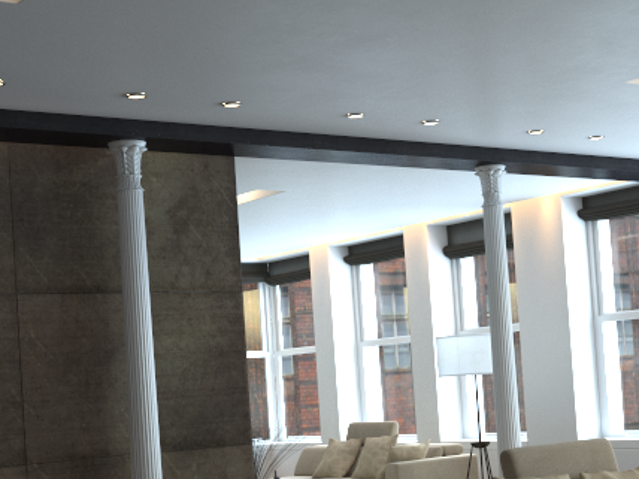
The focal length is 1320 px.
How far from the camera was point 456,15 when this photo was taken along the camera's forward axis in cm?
613

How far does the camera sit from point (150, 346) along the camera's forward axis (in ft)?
26.4

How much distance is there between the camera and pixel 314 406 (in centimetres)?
1648

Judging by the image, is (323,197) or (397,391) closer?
(323,197)

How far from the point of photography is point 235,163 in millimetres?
9724

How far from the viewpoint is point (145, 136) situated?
26.4 ft

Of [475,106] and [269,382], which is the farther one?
[269,382]

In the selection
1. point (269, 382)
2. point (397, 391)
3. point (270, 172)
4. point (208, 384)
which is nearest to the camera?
point (208, 384)

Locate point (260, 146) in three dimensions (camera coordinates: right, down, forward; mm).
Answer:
(-370, -586, 8566)

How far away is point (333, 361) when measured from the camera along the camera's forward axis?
1555cm

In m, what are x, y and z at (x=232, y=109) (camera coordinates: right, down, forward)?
(-0.51, -0.76, 7.90)

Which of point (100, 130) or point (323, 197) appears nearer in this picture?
point (100, 130)

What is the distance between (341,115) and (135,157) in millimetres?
1274

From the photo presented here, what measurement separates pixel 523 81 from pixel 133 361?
111 inches

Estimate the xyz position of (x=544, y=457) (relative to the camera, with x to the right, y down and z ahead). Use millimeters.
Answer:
(1204, 1168, 6981)

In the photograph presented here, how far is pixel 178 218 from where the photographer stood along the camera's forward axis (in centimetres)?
860

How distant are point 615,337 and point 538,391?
949 mm

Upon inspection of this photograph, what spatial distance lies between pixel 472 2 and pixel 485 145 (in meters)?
3.67

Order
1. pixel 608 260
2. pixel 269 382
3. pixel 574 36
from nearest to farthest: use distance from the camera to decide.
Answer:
pixel 574 36
pixel 608 260
pixel 269 382

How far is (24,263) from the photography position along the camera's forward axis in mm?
7985

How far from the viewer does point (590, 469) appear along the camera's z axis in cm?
713

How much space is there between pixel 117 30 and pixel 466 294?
856 cm

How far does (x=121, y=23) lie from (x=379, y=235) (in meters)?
9.02
